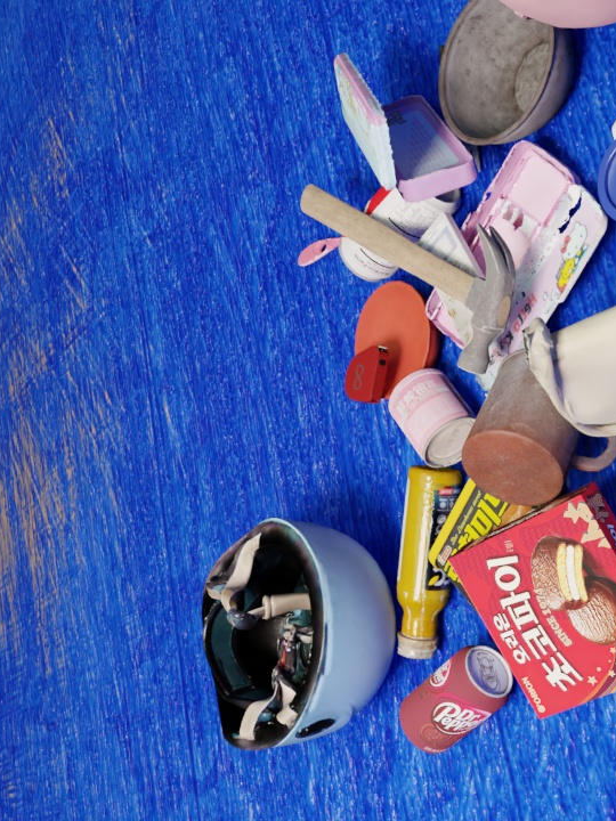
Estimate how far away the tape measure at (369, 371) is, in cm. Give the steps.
Edges: (369, 347), (370, 403)
Actual size across the view ~ 5.8 cm
Apparent size = sqrt((370 - 369)**2 + (403 - 347)**2) = 56 px
Focal length ~ 1050 px
Depth = focal length * actual size / apparent size = 1050 * 5.8 / 56 = 108.8 cm
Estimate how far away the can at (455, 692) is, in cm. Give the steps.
Edges: (409, 739), (504, 658)
Actual size across the view ~ 11.8 cm
Apparent size = sqrt((504 - 409)**2 + (739 - 658)**2) = 125 px
Depth = focal length * actual size / apparent size = 1050 * 11.8 / 125 = 99.1 cm
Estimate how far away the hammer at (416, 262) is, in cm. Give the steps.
Edges: (305, 187), (486, 368)
Actual size across the view ~ 24.6 cm
Apparent size = sqrt((486 - 305)**2 + (368 - 187)**2) = 256 px
Depth = focal length * actual size / apparent size = 1050 * 24.6 / 256 = 100.9 cm
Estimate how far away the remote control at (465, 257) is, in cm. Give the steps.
Edges: (446, 215), (459, 346)
Actual size across the view ~ 12.1 cm
Apparent size = sqrt((459 - 446)**2 + (346 - 215)**2) = 132 px
Depth = focal length * actual size / apparent size = 1050 * 12.1 / 132 = 96.2 cm
